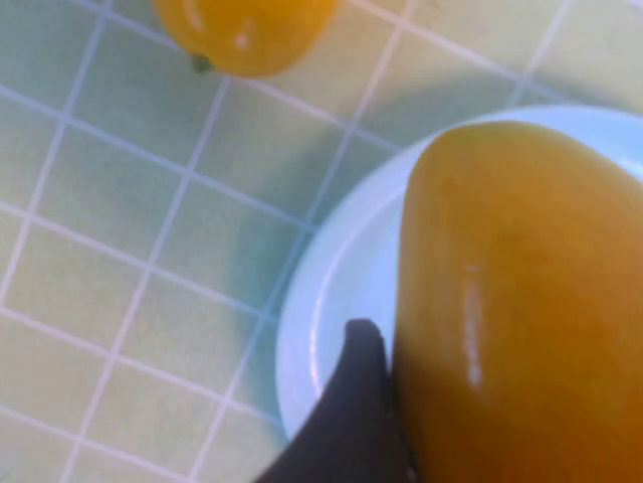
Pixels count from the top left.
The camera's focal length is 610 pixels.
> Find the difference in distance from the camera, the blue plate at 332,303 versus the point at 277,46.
2.0 inches.
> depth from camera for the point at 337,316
9.3 inches.
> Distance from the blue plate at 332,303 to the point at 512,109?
3.9 inches.
